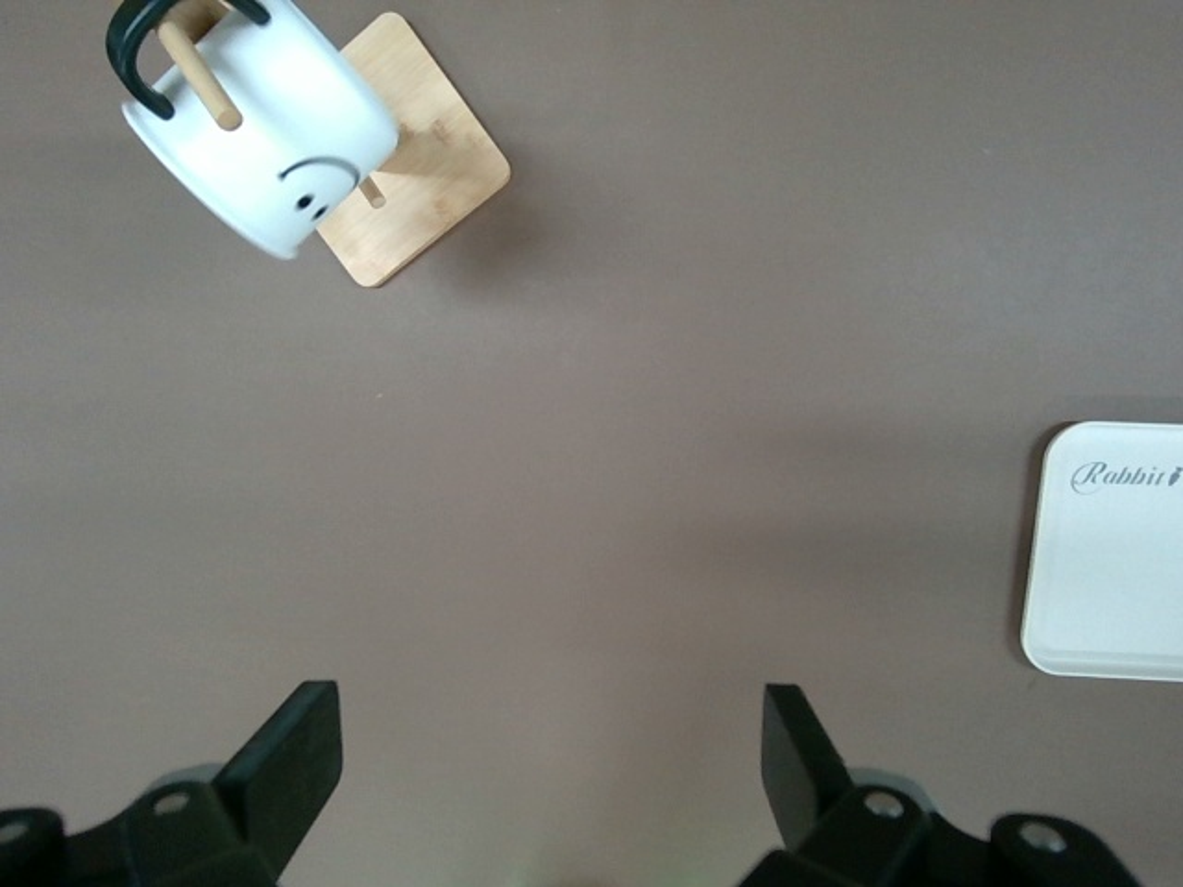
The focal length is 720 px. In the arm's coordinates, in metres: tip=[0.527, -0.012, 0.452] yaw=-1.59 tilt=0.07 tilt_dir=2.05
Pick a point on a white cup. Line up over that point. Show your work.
White cup: at (318, 130)
Where the gripper would land: (619, 458)
Error right in the image ≈ -0.124 m
Error up in the image ≈ 0.189 m
Image right, in the arm's axes = (cos(yaw), sin(yaw)) = (cos(-1.59), sin(-1.59)) = (-0.019, -1.000)
Image up, in the arm's axes = (-sin(yaw), cos(yaw)) = (1.000, -0.019)
Move = error right × image right + error up × image up = -0.124 × (-0.019, -1.000) + 0.189 × (1.000, -0.019) = (0.191, 0.120) m
Target = tip + move = (0.527, -0.012) + (0.191, 0.120) = (0.718, 0.108) m
Distance to move = √(0.191² + 0.120²) = 0.226 m
Already lined up (within 0.02 m)? 0.226 ≥ 0.02, so no
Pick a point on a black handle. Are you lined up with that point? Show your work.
Black handle: at (124, 32)
Where the gripper would land: (619, 458)
Error right in the image ≈ -0.179 m
Error up in the image ≈ 0.214 m
Image right, in the arm's axes = (cos(yaw), sin(yaw)) = (cos(-1.59), sin(-1.59)) = (-0.019, -1.000)
Image up, in the arm's axes = (-sin(yaw), cos(yaw)) = (1.000, -0.019)
Move = error right × image right + error up × image up = -0.179 × (-0.019, -1.000) + 0.214 × (1.000, -0.019) = (0.217, 0.175) m
Target = tip + move = (0.527, -0.012) + (0.217, 0.175) = (0.744, 0.163) m
Distance to move = √(0.217² + 0.175²) = 0.279 m
Lined up (within 0.02 m)? 0.279 ≥ 0.02, so no
